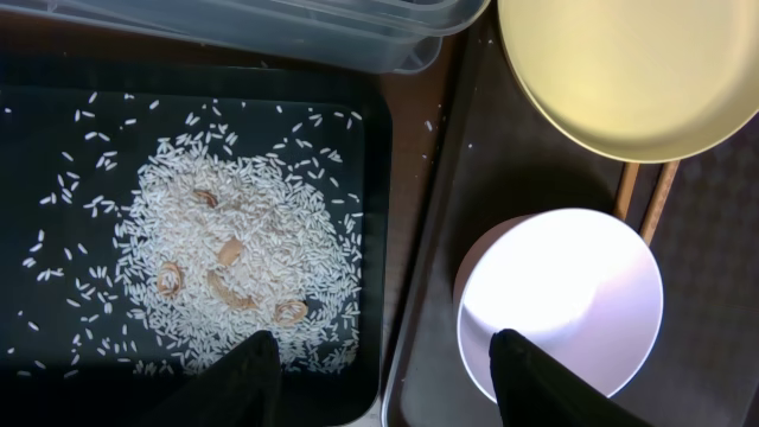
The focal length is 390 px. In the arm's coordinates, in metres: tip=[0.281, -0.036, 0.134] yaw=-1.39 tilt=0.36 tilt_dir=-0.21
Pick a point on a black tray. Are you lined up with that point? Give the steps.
Black tray: pixel (49, 84)
Going straight down, the gripper lands at: (348, 240)
Gap right in the image ≈ -0.156 m
Gap up in the image ≈ 0.086 m
Image right, in the arm's axes = (cos(yaw), sin(yaw)) = (cos(-1.39), sin(-1.39)) = (0.180, -0.984)
Image up, in the arm's axes = (-sin(yaw), cos(yaw)) = (0.984, 0.180)
Move = gap right * image right + gap up * image up = -0.156 * (0.180, -0.984) + 0.086 * (0.984, 0.180) = (0.057, 0.169) m
Target = tip + move = (0.281, -0.036) + (0.057, 0.169) = (0.338, 0.133) m
Distance to move = sqrt(0.057^2 + 0.169^2) = 0.178 m
Lined up (within 0.02 m)? 0.178 >= 0.02, so no
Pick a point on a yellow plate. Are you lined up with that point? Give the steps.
Yellow plate: pixel (636, 69)
Going straight down, the gripper lands at: (348, 240)
Gap right in the image ≈ 0.178 m
Gap up in the image ≈ 0.106 m
Image right, in the arm's axes = (cos(yaw), sin(yaw)) = (cos(-1.39), sin(-1.39)) = (0.180, -0.984)
Image up, in the arm's axes = (-sin(yaw), cos(yaw)) = (0.984, 0.180)
Move = gap right * image right + gap up * image up = 0.178 * (0.180, -0.984) + 0.106 * (0.984, 0.180) = (0.136, -0.156) m
Target = tip + move = (0.281, -0.036) + (0.136, -0.156) = (0.417, -0.192) m
Distance to move = sqrt(0.136^2 + (-0.156)^2) = 0.207 m
Lined up (within 0.02 m)? 0.207 >= 0.02, so no
